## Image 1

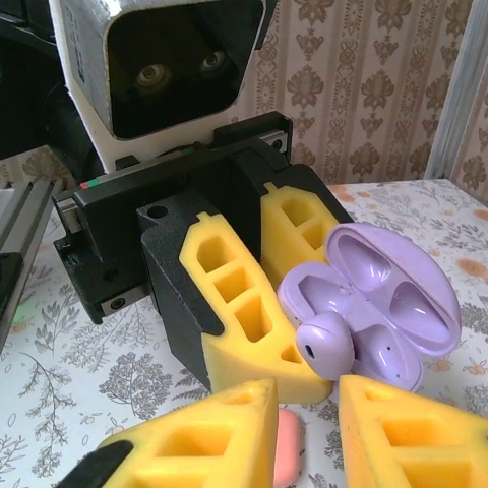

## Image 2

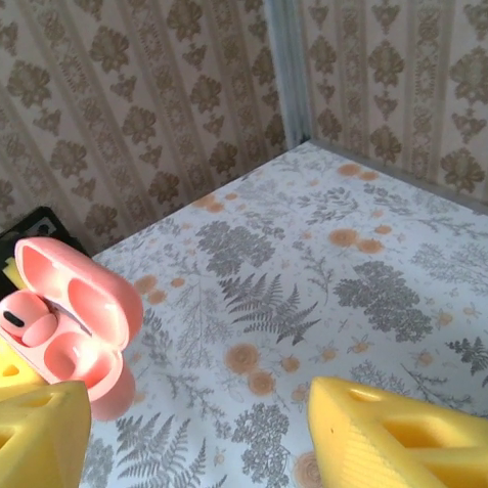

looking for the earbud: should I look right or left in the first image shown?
right

